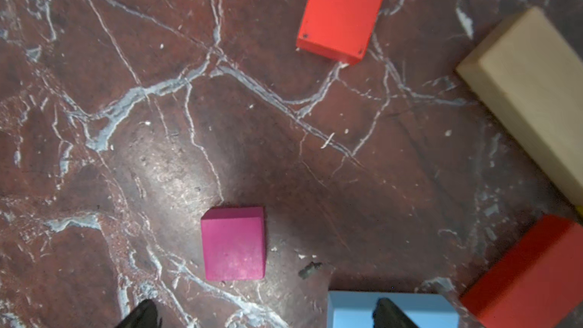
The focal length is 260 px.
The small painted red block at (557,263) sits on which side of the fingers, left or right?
right
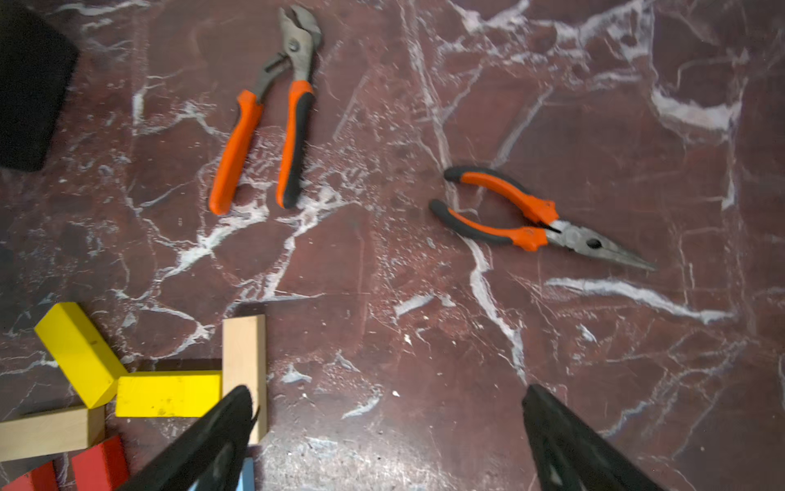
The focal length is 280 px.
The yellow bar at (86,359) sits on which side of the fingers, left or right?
left
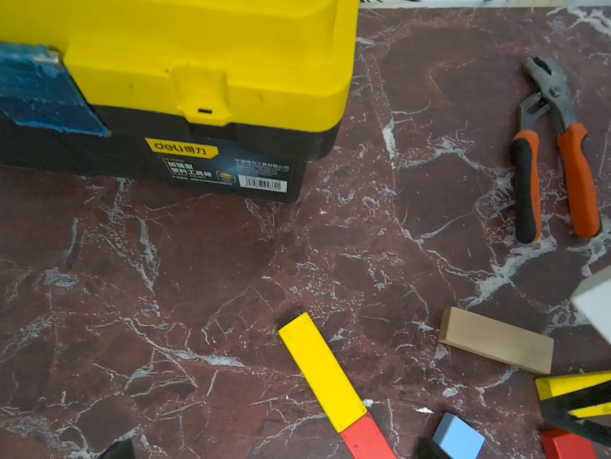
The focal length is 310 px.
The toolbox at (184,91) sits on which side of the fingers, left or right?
left
